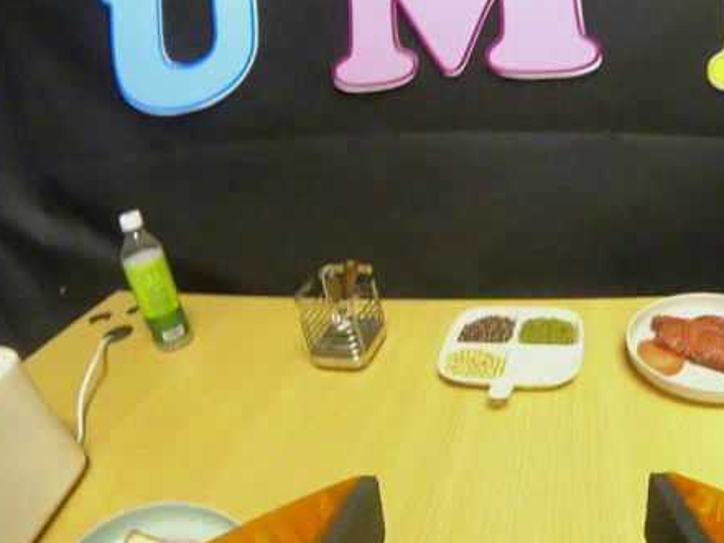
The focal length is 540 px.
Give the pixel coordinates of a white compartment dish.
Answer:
[514,344]

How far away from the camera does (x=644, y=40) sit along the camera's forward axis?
56.0cm

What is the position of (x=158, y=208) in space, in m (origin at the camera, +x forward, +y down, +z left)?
(0.912, -0.123, 0.369)

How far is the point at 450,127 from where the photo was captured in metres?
0.697

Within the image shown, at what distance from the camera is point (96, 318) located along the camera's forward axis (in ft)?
3.060

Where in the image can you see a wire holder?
(341, 315)

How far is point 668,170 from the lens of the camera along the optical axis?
628 millimetres

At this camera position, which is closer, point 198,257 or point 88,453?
point 88,453

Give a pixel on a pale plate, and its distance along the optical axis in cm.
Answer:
(143, 524), 38.9 cm

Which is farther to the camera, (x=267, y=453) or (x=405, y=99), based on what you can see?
(x=405, y=99)

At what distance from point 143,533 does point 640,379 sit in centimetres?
51.1

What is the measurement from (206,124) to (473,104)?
0.418 metres

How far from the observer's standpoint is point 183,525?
0.391 meters

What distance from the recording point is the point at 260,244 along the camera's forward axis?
2.876ft

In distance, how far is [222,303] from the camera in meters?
0.894

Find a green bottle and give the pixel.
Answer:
(155, 278)

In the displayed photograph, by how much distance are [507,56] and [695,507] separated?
0.662m

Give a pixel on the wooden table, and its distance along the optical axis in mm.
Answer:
[507,461], 430 mm

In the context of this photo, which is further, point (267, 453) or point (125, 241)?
point (125, 241)

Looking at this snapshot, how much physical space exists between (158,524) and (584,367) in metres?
0.463

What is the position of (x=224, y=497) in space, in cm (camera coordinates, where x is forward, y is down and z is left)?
(45.3, 23.4, 14.2)

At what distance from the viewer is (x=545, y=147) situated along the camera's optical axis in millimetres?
669
